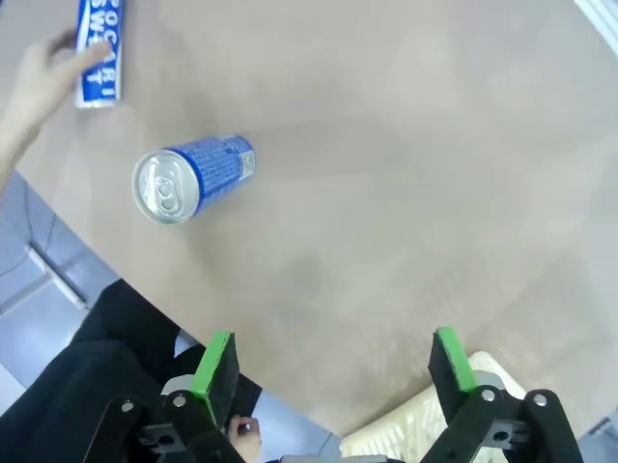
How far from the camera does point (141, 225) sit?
37.7cm

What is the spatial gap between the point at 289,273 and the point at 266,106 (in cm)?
17.3

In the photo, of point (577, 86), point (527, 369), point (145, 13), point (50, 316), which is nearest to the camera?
point (577, 86)

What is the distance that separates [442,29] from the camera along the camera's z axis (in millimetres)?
265

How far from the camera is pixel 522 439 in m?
0.08

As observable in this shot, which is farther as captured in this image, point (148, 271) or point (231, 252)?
point (148, 271)

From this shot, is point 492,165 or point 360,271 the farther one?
point 360,271

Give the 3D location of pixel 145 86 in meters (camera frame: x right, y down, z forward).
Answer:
(-0.173, -0.161, 0.321)

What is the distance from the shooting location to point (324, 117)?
31.0cm

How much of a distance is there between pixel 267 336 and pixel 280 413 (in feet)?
4.64

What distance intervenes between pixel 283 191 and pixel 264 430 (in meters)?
1.71

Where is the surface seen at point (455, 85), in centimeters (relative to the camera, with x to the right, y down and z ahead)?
(13.5, -14.0, 28.2)

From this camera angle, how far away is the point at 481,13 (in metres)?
0.25

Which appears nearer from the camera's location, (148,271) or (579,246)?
(579,246)

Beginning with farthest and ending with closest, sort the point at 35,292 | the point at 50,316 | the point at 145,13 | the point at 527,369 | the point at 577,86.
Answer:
1. the point at 50,316
2. the point at 35,292
3. the point at 527,369
4. the point at 145,13
5. the point at 577,86

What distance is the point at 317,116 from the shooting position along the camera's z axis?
31.1 cm

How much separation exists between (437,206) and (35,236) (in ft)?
6.53

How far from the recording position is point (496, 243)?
327 millimetres

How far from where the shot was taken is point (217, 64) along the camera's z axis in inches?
12.00

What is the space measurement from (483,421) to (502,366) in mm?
378

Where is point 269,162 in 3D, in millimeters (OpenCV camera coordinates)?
(-37, -73, 333)

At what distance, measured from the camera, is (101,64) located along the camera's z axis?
10.82 inches

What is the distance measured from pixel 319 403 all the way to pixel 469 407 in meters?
0.39
